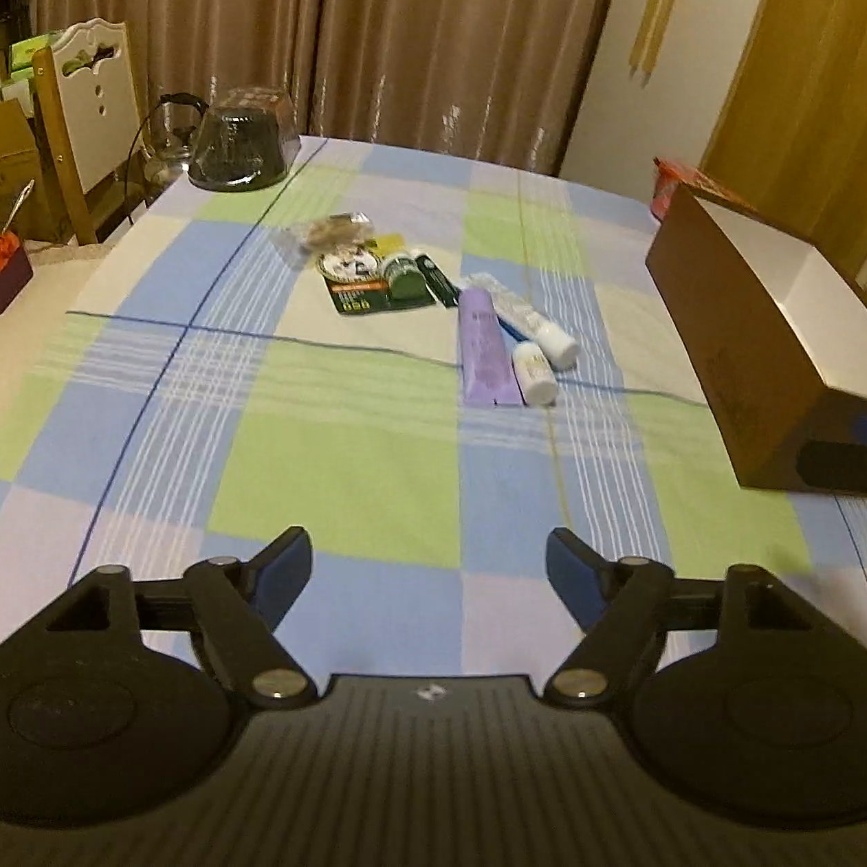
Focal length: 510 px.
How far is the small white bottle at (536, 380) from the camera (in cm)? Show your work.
Actual size ~ 5.1 cm
Endpoints: (522, 342), (545, 405)
Size in pixels = sqrt((545 - 522)**2 + (405 - 342)**2) = 67 px
Distance from the camera = focal length * actual size / size in pixels = 510 * 5.1 / 67 = 38.8 cm
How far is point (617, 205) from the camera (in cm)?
67.5
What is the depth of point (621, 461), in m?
0.347
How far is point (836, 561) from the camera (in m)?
0.310
